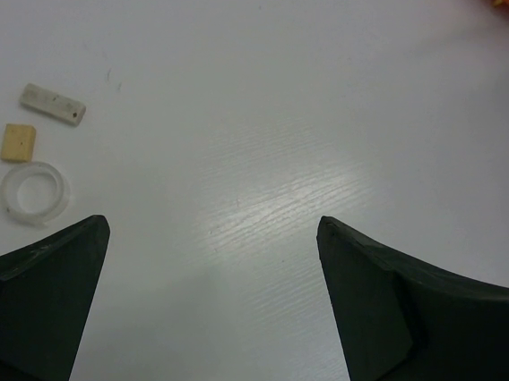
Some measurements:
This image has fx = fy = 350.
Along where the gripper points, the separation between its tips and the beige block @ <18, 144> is 13.4 cm.
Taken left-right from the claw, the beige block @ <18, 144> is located 17.1 cm left.
